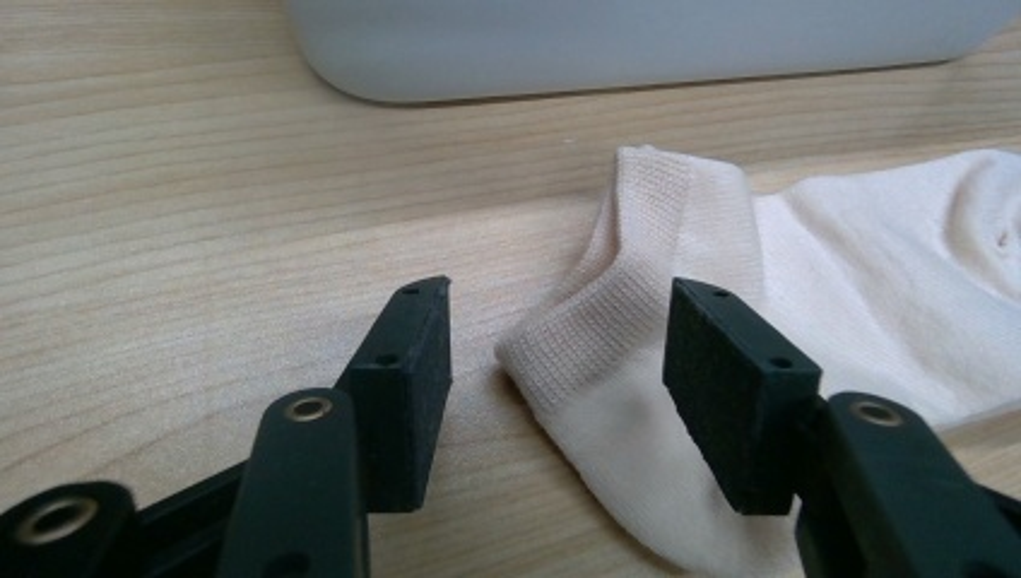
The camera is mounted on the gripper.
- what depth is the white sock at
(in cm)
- around 15.8 cm
